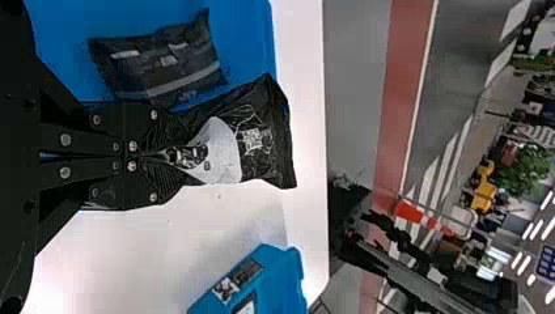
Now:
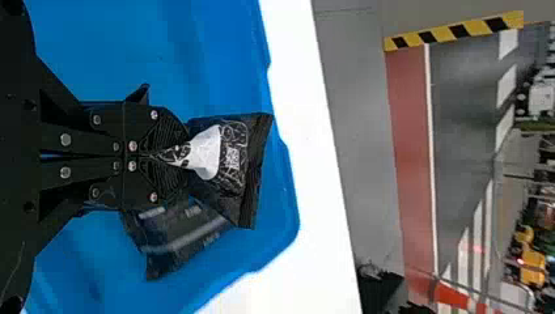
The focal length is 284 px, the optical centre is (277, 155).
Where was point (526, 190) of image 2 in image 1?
[501, 128]
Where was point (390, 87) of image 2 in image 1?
[394, 0]
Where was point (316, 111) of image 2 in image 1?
out of view
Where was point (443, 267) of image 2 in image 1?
[407, 189]
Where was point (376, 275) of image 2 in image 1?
[347, 187]
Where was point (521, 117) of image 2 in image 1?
[520, 53]
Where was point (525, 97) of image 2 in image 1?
[531, 32]
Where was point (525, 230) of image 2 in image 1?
[488, 165]
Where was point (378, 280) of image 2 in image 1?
[348, 191]
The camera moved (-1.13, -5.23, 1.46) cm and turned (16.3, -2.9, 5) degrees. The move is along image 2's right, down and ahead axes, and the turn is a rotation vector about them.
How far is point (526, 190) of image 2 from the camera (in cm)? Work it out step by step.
Same point in image 1: (501, 128)
Lens distortion: small
With the camera's turn undone = (501, 128) rotated by (-16.3, 2.9, -5) degrees = (526, 189)
Parallax in y = 189 - 190 = -1 px, too small to triangulate
Depth ≈ 901.4 cm
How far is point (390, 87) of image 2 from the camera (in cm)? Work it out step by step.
Same point in image 1: (394, 0)
Lens distortion: small
With the camera's turn undone = (394, 0) rotated by (-16.3, 2.9, -5) degrees = (388, 82)
Parallax in y = 82 - 87 = -5 px, too small to triangulate
Depth ≈ 229.4 cm
